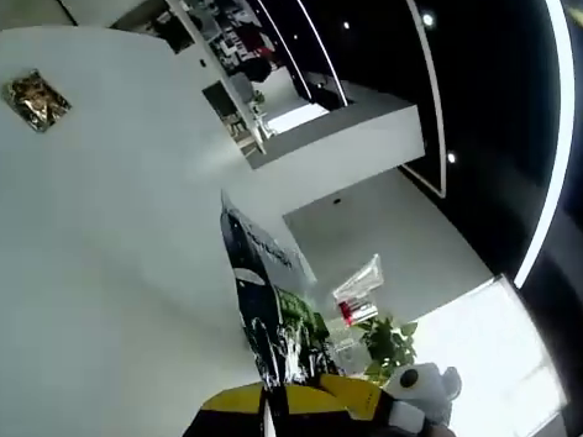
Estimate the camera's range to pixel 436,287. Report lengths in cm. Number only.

242.4

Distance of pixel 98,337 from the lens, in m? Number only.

0.109

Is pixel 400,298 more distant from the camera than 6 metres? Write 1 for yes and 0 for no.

0

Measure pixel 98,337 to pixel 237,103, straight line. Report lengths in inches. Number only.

95.2

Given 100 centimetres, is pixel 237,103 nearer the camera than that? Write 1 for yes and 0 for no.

0

